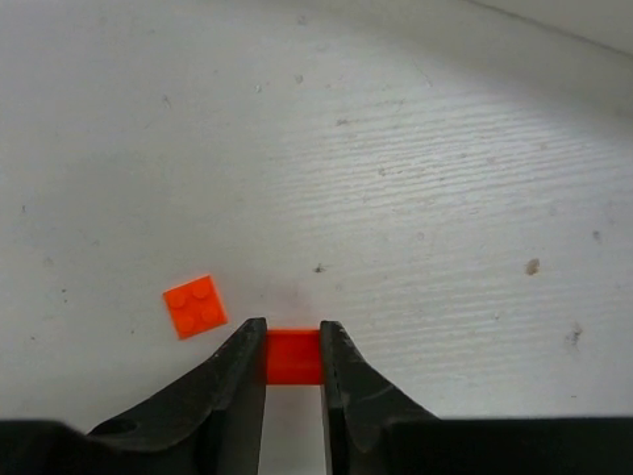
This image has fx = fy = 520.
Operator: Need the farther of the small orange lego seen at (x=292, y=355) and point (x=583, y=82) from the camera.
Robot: Of the small orange lego seen at (x=292, y=355) and point (x=583, y=82), the one farther from the camera is point (x=583, y=82).
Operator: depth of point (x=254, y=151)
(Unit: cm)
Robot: The depth of point (x=254, y=151) is 17.0 cm.
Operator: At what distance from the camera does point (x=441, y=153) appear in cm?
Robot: The z-distance from the camera to point (x=441, y=153) is 17.2 cm.
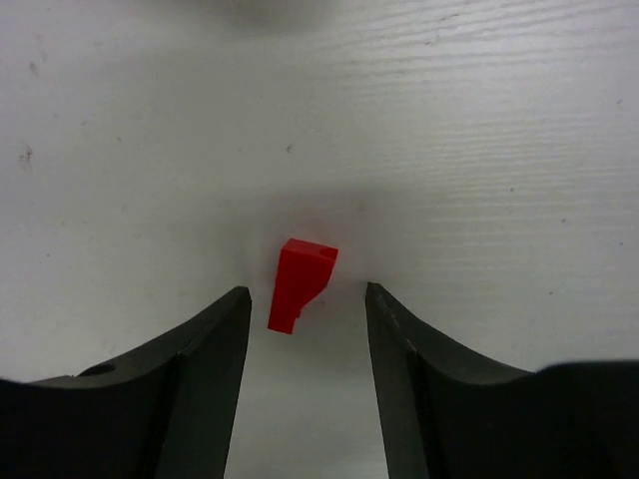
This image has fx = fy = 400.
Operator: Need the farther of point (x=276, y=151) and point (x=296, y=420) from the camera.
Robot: Of point (x=276, y=151) and point (x=296, y=420), the one farther from the camera is point (x=296, y=420).
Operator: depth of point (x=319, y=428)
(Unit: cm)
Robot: The depth of point (x=319, y=428) is 17.2 cm.
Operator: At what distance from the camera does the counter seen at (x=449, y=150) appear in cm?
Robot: The z-distance from the camera to the counter seen at (x=449, y=150) is 13.5 cm.
